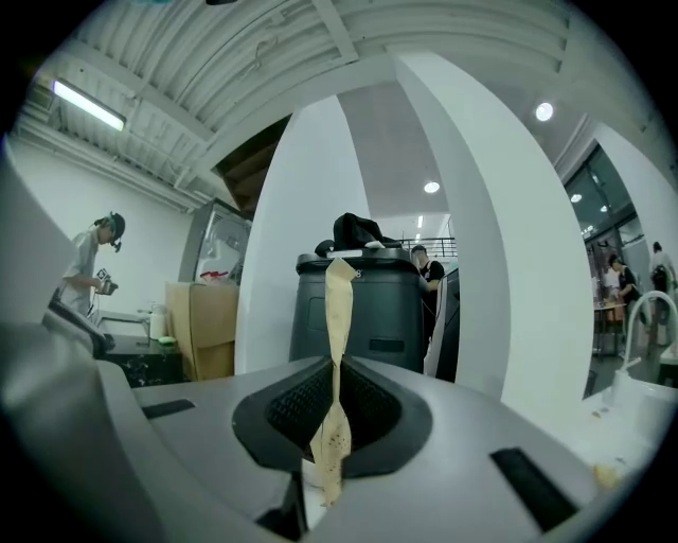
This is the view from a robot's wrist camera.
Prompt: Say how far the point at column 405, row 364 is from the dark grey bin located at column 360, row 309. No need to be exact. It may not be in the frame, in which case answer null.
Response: Straight line: 24 cm.

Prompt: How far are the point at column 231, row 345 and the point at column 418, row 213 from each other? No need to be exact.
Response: The distance is about 718 cm.

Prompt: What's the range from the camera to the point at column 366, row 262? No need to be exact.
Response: It's roughly 56 cm from the lens.

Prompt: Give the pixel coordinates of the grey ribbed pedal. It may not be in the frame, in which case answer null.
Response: null

